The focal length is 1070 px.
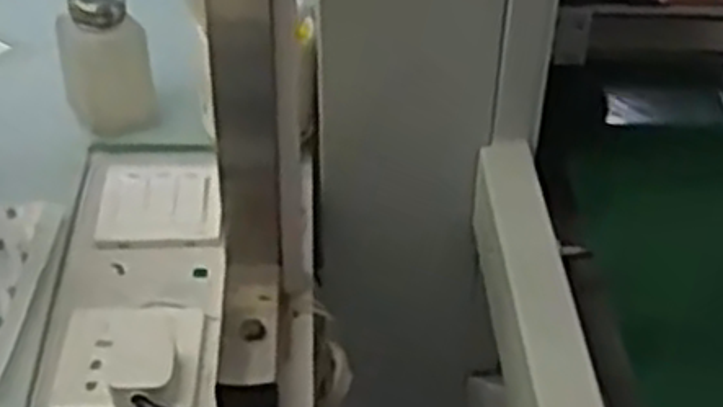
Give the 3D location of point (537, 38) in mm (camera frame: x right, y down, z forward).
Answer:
(127, -119, 769)

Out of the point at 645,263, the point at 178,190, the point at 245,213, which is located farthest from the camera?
the point at 645,263

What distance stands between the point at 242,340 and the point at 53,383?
0.393 ft

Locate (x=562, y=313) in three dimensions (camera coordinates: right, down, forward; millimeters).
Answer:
(127, 70, 671)

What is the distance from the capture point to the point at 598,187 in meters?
0.963

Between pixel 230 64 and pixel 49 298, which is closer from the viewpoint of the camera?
pixel 230 64

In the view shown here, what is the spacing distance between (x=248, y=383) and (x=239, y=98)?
6.66 inches

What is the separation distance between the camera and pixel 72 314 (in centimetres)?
73.0

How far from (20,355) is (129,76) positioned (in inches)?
10.15

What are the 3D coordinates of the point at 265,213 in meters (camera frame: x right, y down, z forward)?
(-0.062, 0.007, 0.706)

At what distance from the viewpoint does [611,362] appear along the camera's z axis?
68.9 cm

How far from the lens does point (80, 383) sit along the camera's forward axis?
0.675 m

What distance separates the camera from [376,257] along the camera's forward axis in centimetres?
99.8

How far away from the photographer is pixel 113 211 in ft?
2.679

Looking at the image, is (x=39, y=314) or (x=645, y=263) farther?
(x=645, y=263)

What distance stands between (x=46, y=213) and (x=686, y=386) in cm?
55.6

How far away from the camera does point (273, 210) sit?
0.703 meters

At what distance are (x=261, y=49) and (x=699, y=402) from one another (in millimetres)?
536

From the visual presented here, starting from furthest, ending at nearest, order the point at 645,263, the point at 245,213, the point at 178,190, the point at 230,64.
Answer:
the point at 645,263 → the point at 178,190 → the point at 245,213 → the point at 230,64

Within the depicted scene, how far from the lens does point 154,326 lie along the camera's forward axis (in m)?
0.702

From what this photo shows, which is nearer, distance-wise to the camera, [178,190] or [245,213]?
[245,213]

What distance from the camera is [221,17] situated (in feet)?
2.003

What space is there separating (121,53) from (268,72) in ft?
0.788
